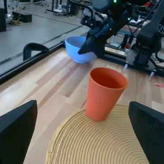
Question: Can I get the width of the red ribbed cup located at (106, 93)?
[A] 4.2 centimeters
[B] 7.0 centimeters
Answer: [B]

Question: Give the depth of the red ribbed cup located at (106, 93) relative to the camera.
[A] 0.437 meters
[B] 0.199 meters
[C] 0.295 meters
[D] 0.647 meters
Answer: [C]

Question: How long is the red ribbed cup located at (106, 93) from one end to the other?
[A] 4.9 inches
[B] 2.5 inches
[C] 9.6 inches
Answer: [A]

